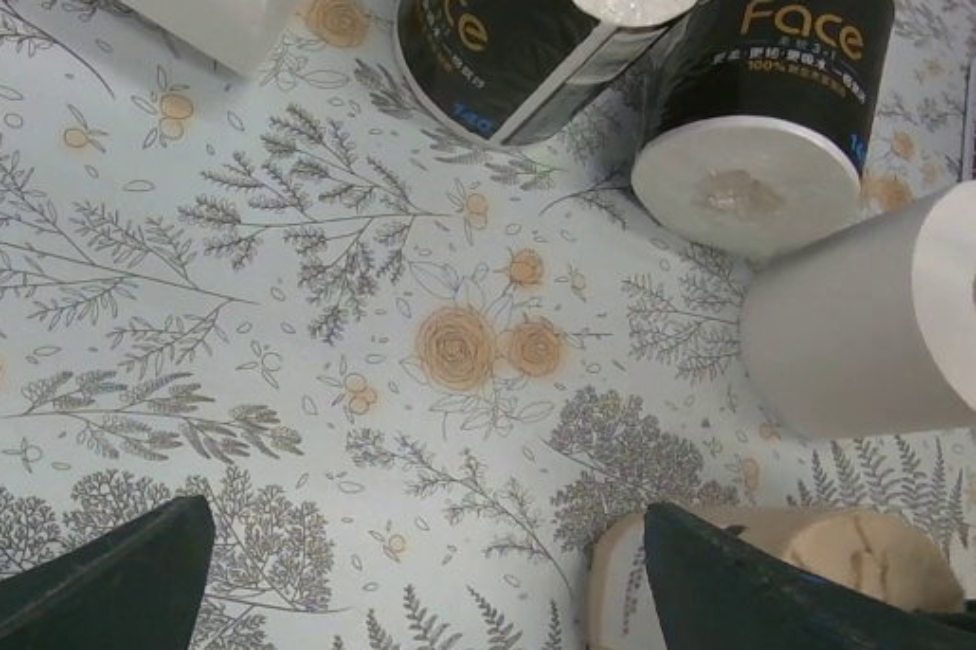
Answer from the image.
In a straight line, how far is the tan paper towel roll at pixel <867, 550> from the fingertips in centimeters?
19.5 cm
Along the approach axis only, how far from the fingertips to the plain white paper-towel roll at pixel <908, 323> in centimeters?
15.6 cm
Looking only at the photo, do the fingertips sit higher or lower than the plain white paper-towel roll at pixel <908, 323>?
lower
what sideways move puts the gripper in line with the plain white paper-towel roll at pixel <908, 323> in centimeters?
right 20.4 cm
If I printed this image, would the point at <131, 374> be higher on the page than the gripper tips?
yes
